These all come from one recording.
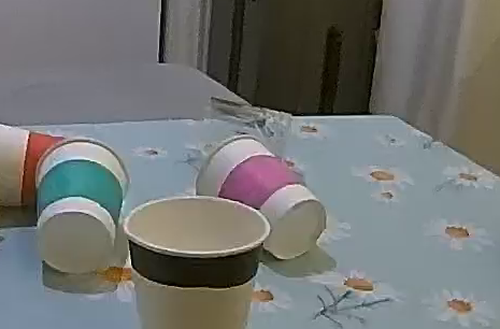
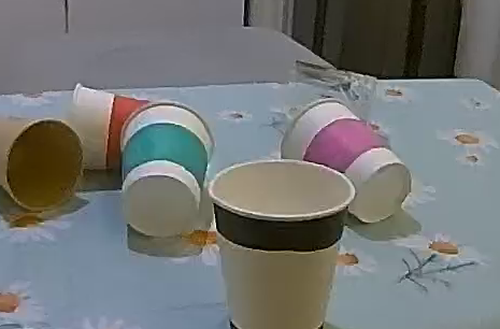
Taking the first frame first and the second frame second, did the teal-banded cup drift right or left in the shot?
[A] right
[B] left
[A]
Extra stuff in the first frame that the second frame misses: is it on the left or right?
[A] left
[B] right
[B]
